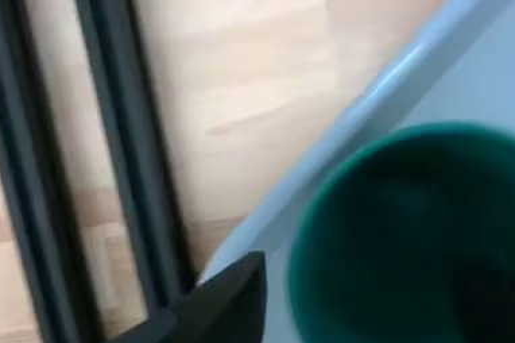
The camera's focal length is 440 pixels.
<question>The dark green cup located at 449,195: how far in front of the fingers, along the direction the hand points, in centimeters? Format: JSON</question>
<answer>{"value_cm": 8.4}</answer>
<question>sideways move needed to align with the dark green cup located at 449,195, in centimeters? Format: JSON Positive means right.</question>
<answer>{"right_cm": 4.8}</answer>
